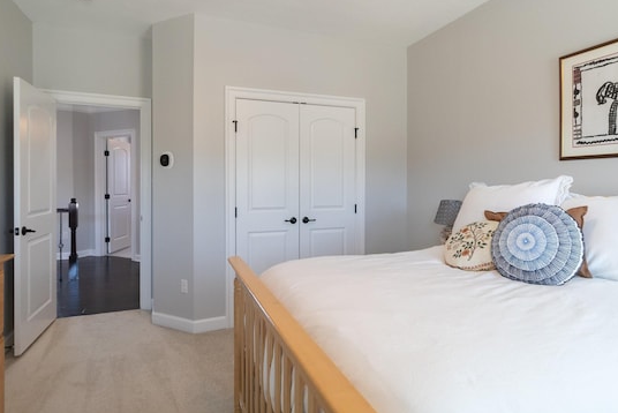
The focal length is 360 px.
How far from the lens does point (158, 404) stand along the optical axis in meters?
1.96

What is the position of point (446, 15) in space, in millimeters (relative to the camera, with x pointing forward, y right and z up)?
(2960, 1110, 1543)

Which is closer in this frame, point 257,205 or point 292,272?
point 292,272

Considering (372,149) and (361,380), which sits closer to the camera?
(361,380)

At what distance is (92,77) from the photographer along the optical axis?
3134 mm

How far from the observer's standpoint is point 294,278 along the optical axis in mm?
1525

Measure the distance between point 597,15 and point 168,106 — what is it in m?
2.94

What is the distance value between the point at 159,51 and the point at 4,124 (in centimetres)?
126

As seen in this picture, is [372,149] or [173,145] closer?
[173,145]

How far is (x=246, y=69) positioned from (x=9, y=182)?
2010 mm

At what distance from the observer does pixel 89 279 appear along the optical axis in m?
4.47

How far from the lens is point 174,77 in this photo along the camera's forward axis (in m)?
2.94

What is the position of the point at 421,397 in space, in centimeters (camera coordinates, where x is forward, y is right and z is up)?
(72, 22, -37)

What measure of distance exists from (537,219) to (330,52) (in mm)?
2401

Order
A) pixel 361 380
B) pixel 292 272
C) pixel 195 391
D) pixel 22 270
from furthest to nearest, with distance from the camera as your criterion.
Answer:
pixel 22 270
pixel 195 391
pixel 292 272
pixel 361 380

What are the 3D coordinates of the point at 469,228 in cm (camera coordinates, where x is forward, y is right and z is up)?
(187, 81, -11)

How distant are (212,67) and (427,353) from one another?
2.74m

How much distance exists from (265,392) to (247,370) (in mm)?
340

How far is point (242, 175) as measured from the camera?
3.07 metres

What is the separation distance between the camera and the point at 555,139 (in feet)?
7.67

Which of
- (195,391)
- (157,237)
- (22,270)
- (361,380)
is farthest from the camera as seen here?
(157,237)

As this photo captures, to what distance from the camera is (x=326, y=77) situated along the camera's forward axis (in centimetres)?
333

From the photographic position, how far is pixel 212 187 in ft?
9.73
